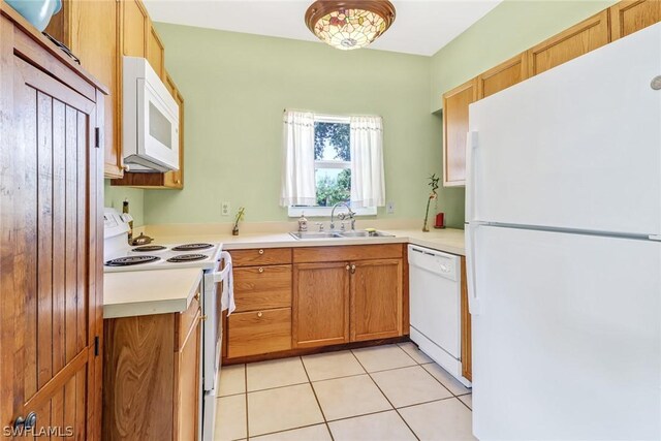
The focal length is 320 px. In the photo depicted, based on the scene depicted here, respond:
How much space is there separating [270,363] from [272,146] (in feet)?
5.70

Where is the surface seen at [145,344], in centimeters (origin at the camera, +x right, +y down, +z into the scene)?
(-54, 36, 94)

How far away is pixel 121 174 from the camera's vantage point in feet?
4.49

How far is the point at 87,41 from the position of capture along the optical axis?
1096 mm

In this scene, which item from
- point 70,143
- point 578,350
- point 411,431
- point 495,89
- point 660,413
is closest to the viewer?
point 70,143

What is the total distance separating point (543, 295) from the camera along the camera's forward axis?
112cm

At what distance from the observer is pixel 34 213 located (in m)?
0.59

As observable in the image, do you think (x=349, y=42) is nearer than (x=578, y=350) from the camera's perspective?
No

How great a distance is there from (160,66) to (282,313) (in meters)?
1.79

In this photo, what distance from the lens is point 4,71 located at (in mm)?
493

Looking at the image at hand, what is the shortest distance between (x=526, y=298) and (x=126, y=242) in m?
2.10

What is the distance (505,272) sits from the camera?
4.19 feet

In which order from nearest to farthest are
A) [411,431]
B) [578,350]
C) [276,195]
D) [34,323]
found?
[34,323] < [578,350] < [411,431] < [276,195]

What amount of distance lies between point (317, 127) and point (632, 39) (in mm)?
2349

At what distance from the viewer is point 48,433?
63 cm

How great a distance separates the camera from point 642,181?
84 centimetres

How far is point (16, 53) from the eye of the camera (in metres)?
0.52

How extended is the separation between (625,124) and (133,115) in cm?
170

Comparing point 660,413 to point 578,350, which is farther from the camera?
point 578,350

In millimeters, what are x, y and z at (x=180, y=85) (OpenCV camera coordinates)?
(-1207, -1087, 2590)

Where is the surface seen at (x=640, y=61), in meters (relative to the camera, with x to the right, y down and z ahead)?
(0.82, -0.42, 0.85)

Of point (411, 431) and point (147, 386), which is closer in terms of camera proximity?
point (147, 386)

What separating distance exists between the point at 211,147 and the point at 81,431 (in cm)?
223
